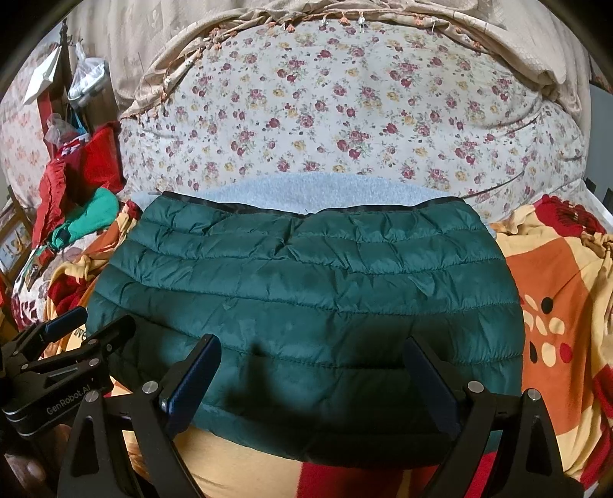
Does the camera see the spot at pixel 343,172 from a shorter distance than the spot at pixel 484,356? (Y/N)
N
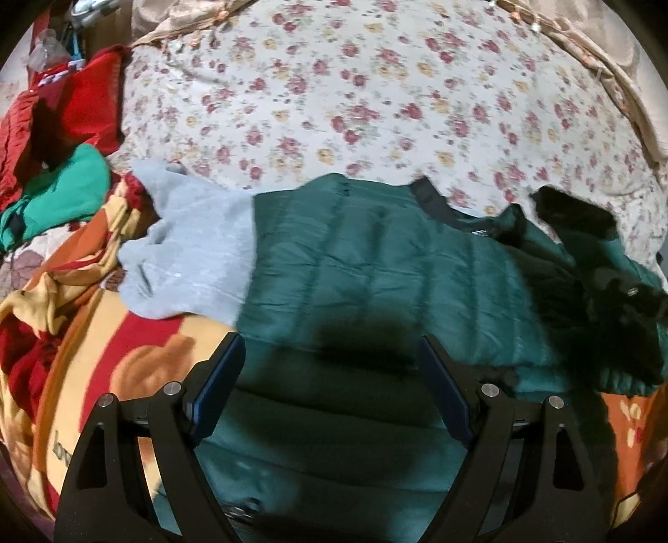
Does the camera see the spot at pixel 424,200 from a shorter distance than the spot at pixel 171,364? (Y/N)
N
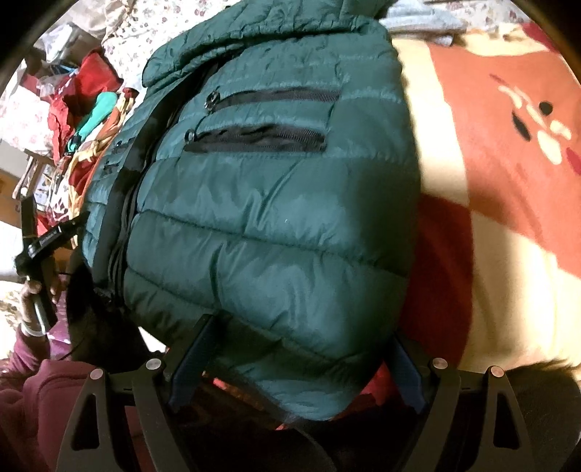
Does the camera see the spot at pixel 128,276 from a shorter distance than the spot at pixel 307,343? (Y/N)
N
